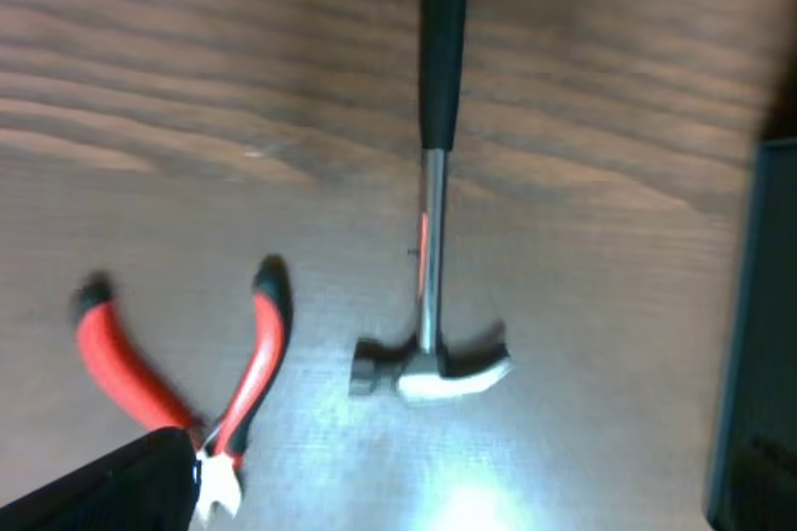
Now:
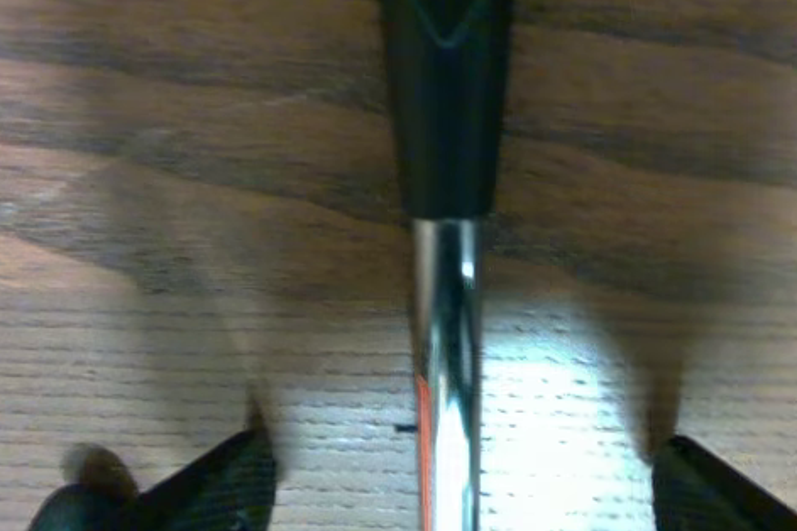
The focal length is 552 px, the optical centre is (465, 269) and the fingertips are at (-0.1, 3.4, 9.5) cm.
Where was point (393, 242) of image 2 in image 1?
[413, 168]
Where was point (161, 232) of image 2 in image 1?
[329, 160]
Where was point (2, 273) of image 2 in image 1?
[265, 172]
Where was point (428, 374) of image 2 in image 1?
[425, 216]
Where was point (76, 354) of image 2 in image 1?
[284, 209]
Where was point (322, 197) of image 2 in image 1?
[390, 149]
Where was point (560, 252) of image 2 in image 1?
[476, 176]
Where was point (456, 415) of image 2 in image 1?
[435, 234]
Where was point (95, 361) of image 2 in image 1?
[291, 212]
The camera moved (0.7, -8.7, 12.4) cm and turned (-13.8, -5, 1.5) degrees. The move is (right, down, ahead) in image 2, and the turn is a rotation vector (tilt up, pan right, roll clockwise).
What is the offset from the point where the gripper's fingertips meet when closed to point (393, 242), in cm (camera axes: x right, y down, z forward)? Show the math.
Same point in image 1: (413, 168)
Lens distortion: small
Corrected for the turn = (413, 168) rotated by (13.8, 5, -1.5) degrees = (455, 23)
Shift in y = 23 − 242 = -219 px
Pixels from centre = 23 − 269 = -246 px
Depth = (focal length × move down − pixels from centre × move ahead) ÷ shift = (552 × (-8.7) − (-246) × 12.4) ÷ (-219) = (-4802.4 − (-3050.4)) ÷ (-219) = -1752 ÷ (-219) = 8.0 cm
Right of the camera = (x − centre x) × depth ÷ focal length = (393 − 465) × 8.0 ÷ 552 = -1.0 cm
Down from the camera = (y − centre y) × depth ÷ focal length = (242 − 269) × 8.0 ÷ 552 = -0.4 cm
From the fingertips = (right, down, depth) − fingertips = (-1.0, -0.4, 8.0) − (-0.1, 3.4, 9.5) = (-0.9, -3.8, -1.5) cm
Would closing now pinch that exact spot? no
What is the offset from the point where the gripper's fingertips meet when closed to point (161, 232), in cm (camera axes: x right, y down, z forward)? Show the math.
Same point in image 1: (329, 160)
Lens distortion: small
Corrected for the turn = (329, 160) rotated by (13.8, 5, -1.5) degrees = (366, 19)
Shift in y = 19 − 232 = -213 px
Pixels from centre = 19 − 269 = -250 px
Depth = (focal length × move down − pixels from centre × move ahead) ÷ shift = (552 × (-8.7) − (-250) × 12.4) ÷ (-213) = (-4802.4 − (-3100)) ÷ (-213) = -1702.4 ÷ (-213) = 8.0 cm
Right of the camera = (x − centre x) × depth ÷ focal length = (161 − 465) × 8.0 ÷ 552 = -4.4 cm
Down from the camera = (y − centre y) × depth ÷ focal length = (232 − 269) × 8.0 ÷ 552 = -0.5 cm
From the fingertips = (right, down, depth) − fingertips = (-4.4, -0.5, 8.0) − (-0.1, 3.4, 9.5) = (-4.3, -3.9, -1.5) cm
Would closing now pinch that exact spot? no
